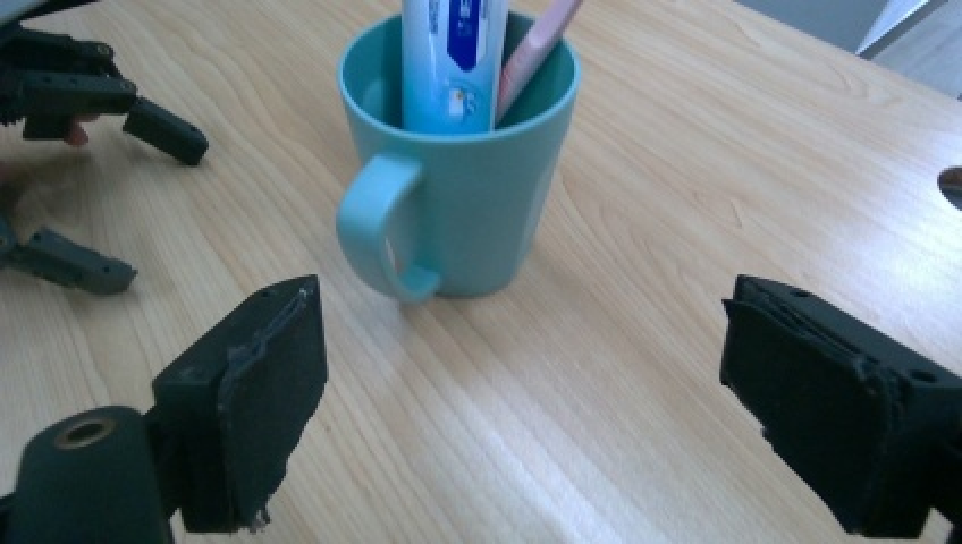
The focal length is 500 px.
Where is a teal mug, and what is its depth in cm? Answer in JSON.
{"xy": [443, 205], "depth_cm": 17.4}
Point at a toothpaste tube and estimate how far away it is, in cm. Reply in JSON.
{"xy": [452, 46], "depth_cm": 17.2}
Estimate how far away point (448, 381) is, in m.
0.212
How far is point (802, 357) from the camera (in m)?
0.074
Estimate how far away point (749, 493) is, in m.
0.185
